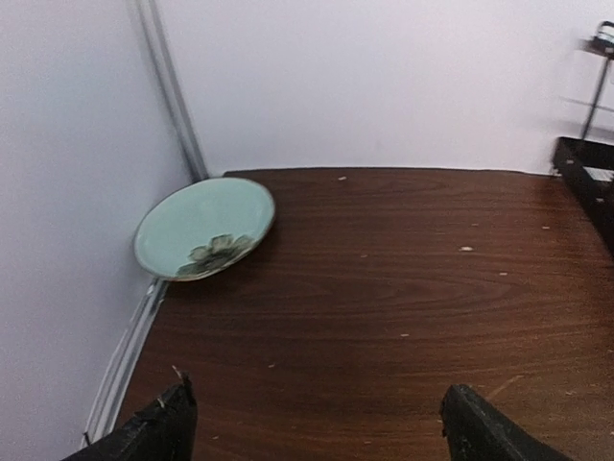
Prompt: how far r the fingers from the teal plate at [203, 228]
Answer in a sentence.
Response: From the end effector fingertips to the teal plate it is 37.2 centimetres.

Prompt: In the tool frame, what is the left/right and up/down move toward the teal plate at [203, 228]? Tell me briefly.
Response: Shift 16.0 centimetres left and 7.7 centimetres down.

